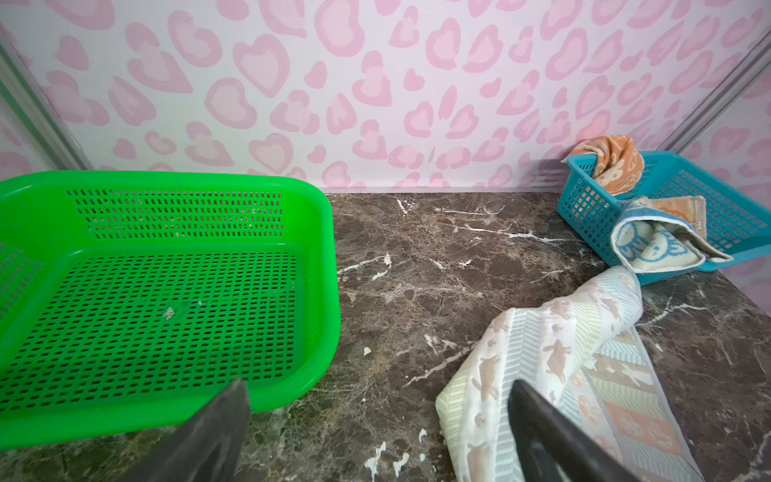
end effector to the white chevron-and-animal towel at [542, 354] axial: 14.5 cm
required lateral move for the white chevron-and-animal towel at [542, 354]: right
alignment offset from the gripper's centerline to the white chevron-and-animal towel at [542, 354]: 18.3 cm right; 14.5 cm down
